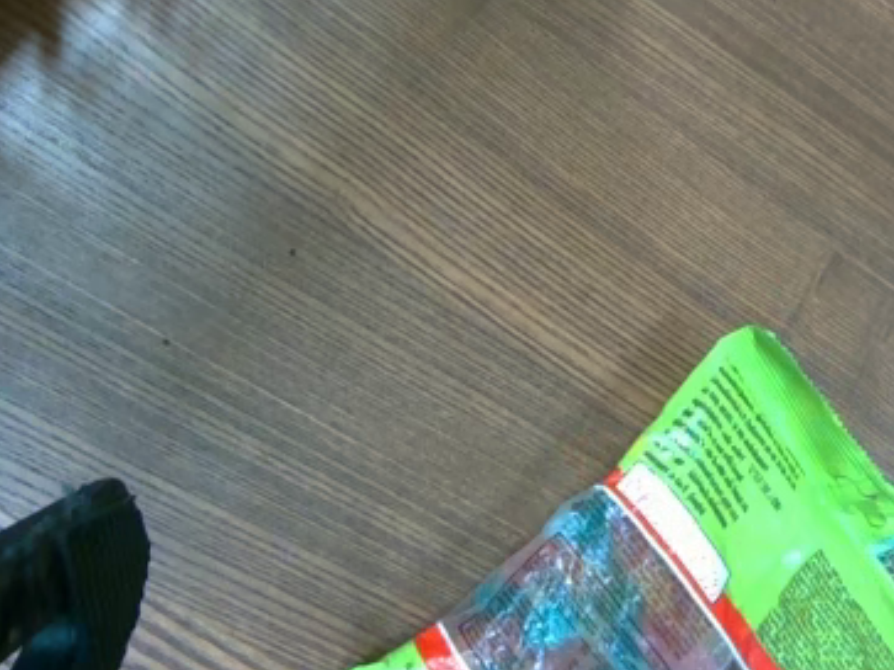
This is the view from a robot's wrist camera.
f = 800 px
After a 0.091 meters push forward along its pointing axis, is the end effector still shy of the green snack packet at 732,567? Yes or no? yes
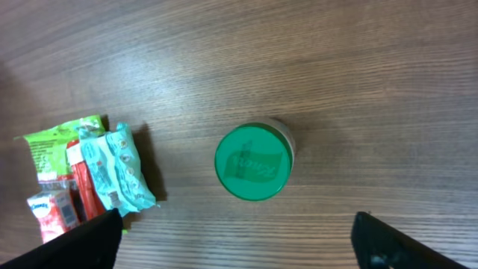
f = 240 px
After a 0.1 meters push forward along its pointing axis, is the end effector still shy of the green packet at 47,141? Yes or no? yes
